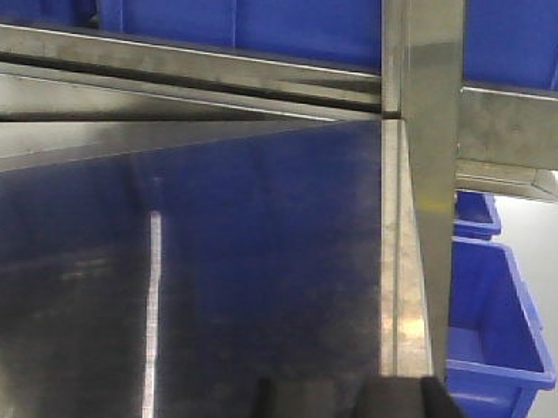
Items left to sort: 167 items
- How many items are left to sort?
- 167 items
- I want to know how far the spot at pixel [275, 398] is from the camera.
- 10.5cm
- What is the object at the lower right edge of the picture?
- A blue plastic bin
- Are the camera and the spot at pixel [138, 141] less than 30cm apart? Return a boolean.
- false
- Need to know if the spot at pixel [205, 24] is further from the camera than the smaller blue crate near [488, 331]. Return a boolean.
- false
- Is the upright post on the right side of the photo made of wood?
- No, the upright post looks like shiny metal, not wood.
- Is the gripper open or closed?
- The gripper looks open, with a gap between the two dark tips at the bottom edge.
- 70cm — is the spot at pixel [144, 263] closer than that to the camera? Return a boolean.
- true
